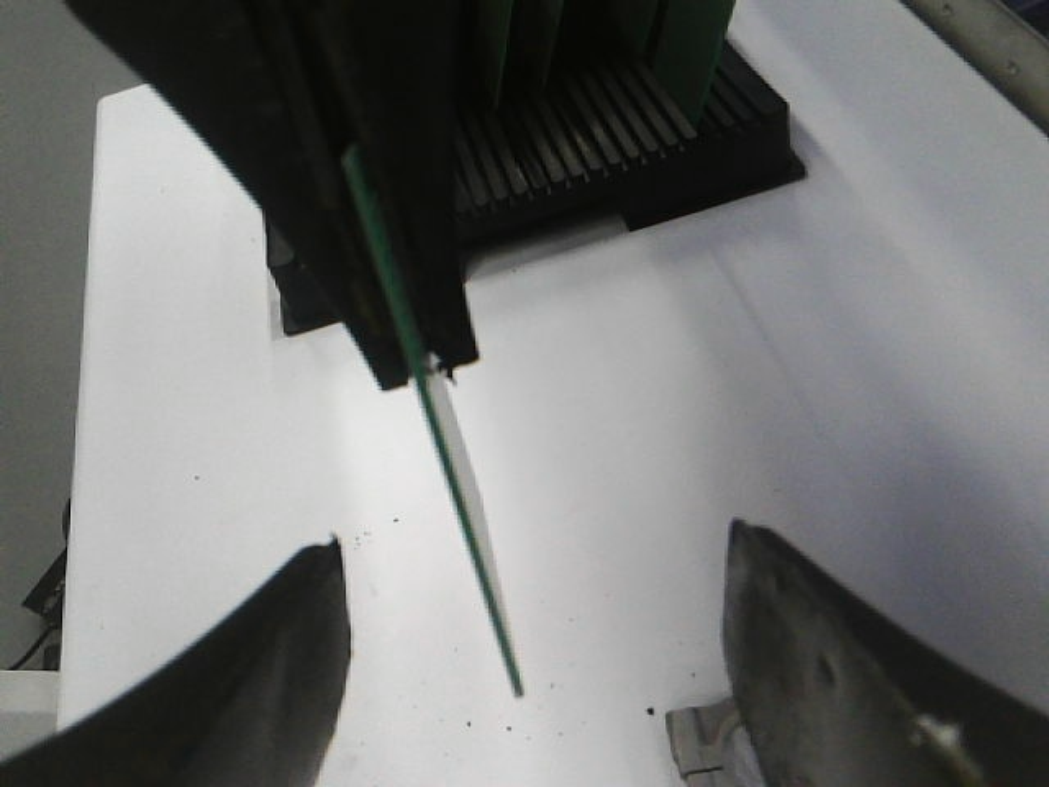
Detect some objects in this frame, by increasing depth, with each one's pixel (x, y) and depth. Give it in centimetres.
- gray metal part: [700, 736]; 25.5 cm
- black slotted rack: [602, 135]; 38.7 cm
- gray metal part: [1005, 50]; 40.0 cm

